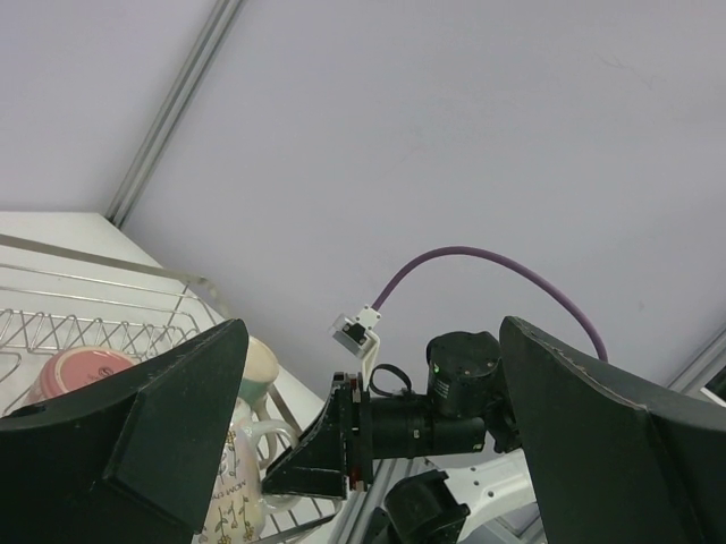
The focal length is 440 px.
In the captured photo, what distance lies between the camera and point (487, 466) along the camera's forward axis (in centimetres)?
54.0

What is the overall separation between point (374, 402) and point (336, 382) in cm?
4.0

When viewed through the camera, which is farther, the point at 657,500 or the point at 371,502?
the point at 371,502

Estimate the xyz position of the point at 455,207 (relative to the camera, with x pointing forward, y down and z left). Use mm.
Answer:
(766, -112, -149)

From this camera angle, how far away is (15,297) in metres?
0.57

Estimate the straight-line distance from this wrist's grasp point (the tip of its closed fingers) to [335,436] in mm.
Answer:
266

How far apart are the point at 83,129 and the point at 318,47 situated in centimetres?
43.1

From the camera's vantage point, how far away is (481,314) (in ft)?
2.54

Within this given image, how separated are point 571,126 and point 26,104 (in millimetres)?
831

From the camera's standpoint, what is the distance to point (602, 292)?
0.72 m

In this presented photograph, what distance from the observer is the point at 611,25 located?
2.207ft

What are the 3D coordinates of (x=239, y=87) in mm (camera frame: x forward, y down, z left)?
(840, -353, 246)

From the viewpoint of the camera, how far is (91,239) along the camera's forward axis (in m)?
0.79

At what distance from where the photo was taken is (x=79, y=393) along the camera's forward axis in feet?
0.28

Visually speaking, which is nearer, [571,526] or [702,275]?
[571,526]

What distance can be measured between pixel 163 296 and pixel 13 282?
223 millimetres

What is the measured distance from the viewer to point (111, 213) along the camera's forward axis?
0.92m

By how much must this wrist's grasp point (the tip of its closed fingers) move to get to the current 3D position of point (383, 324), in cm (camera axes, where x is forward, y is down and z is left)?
(67.0, 7.7, -2.7)

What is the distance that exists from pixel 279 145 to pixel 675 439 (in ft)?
2.76

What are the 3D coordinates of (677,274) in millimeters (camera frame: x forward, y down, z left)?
(691, 3, -487)

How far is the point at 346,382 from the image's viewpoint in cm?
39.3

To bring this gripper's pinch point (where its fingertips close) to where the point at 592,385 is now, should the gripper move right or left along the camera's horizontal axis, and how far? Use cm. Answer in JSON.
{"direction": "right", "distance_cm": 4.3}

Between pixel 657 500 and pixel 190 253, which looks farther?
pixel 190 253

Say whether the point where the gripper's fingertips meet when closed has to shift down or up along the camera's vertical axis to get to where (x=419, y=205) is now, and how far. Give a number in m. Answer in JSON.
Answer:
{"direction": "up", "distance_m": 0.137}

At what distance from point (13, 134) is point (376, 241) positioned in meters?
0.59

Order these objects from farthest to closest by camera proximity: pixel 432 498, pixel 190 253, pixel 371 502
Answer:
pixel 190 253 > pixel 371 502 > pixel 432 498

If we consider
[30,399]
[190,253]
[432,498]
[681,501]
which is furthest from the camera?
[190,253]
